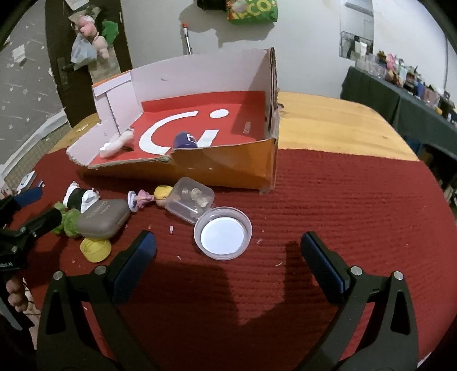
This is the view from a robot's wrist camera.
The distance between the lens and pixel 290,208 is 140 mm.
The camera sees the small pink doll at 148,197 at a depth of 147 mm.
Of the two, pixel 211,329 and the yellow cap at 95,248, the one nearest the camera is pixel 211,329.
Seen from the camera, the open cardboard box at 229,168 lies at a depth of 133 mm.
